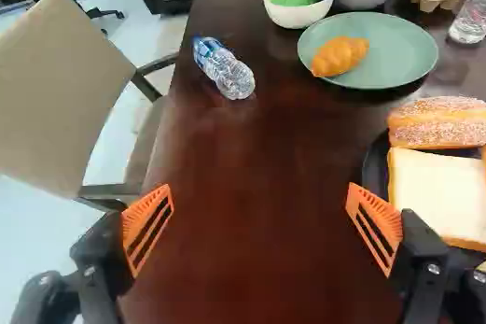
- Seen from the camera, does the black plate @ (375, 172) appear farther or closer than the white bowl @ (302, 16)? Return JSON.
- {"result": "closer"}
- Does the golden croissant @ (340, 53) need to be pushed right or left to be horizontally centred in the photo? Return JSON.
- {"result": "left"}
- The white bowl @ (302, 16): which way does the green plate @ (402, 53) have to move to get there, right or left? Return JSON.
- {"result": "left"}
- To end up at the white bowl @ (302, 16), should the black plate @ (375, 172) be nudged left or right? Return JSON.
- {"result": "left"}
